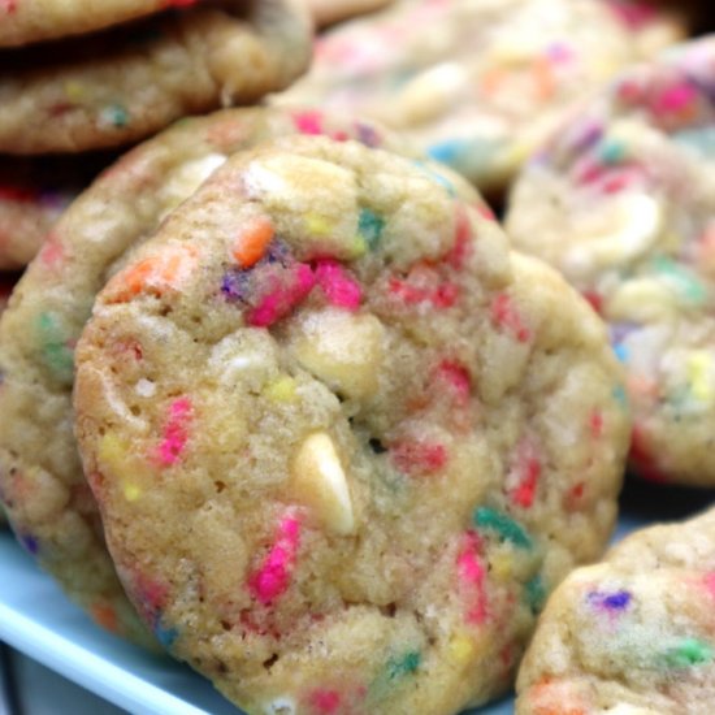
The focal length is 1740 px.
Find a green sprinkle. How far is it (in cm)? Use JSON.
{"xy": [55, 346], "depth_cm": 19.9}
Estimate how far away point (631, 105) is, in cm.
26.0
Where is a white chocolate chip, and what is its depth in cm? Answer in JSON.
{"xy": [323, 484], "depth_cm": 18.4}
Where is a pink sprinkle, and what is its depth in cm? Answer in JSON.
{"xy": [277, 563], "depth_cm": 18.4}
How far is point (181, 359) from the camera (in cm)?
18.3
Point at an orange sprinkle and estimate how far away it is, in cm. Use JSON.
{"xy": [154, 273], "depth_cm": 18.3}
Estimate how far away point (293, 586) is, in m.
0.18
